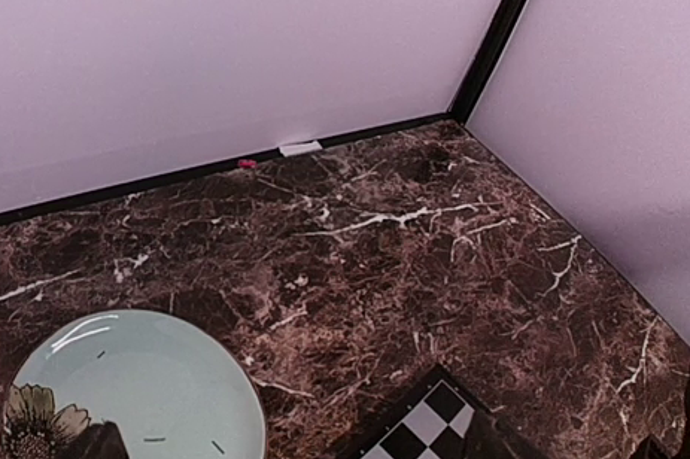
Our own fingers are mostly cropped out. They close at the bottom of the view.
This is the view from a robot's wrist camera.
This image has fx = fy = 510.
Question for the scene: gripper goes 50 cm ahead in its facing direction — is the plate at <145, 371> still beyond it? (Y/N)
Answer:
N.
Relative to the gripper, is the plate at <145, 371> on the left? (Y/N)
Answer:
Y.
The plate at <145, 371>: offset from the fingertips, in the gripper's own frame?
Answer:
11.4 cm left, 20.7 cm down, 22.1 cm forward.
